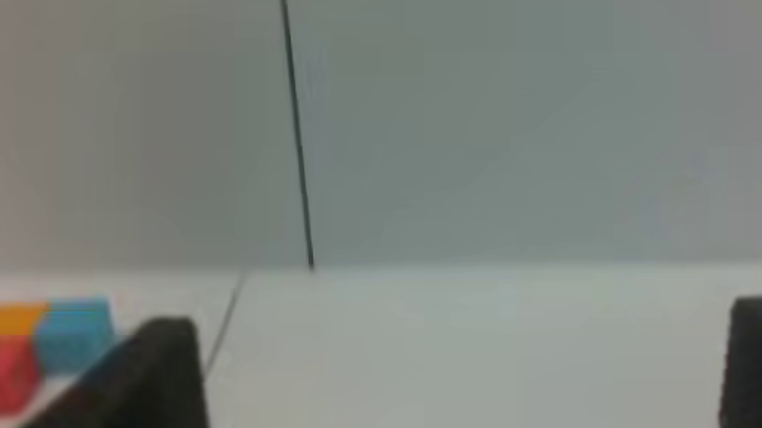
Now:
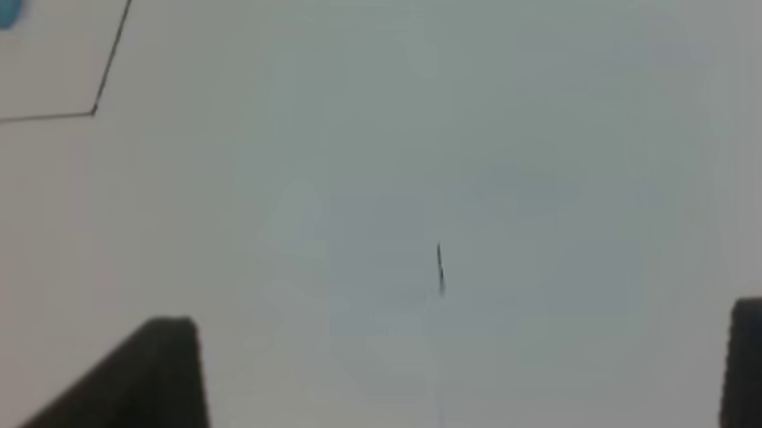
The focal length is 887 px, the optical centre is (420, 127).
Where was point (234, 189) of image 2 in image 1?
out of view
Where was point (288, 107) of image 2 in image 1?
out of view
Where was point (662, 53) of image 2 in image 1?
out of view
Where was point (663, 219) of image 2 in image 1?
out of view
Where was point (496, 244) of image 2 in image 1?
out of view
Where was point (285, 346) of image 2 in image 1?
out of view
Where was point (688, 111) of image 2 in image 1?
out of view
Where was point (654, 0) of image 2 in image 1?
hidden
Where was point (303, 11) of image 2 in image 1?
[383, 365]
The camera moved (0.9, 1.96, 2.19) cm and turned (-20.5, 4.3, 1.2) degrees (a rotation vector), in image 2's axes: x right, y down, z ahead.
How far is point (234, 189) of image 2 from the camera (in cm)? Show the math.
Match in image 1: out of view, so can't triangulate
Estimated depth ≈ 48.7 cm
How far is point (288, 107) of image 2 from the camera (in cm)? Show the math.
Match in image 1: out of view, so can't triangulate
Estimated depth ≈ 53.7 cm
